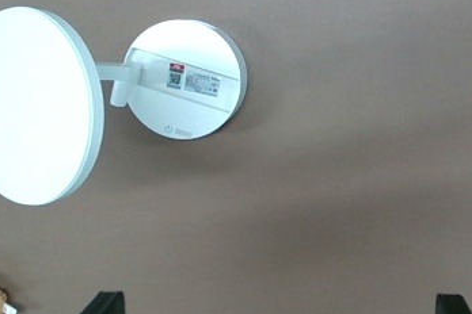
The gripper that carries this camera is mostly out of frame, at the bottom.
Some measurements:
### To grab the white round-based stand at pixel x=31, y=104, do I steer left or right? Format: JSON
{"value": "left"}

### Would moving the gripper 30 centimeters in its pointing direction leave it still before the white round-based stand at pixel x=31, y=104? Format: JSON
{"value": false}

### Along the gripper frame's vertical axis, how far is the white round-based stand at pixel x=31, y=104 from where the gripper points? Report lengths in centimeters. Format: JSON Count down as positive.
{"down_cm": -5.1}

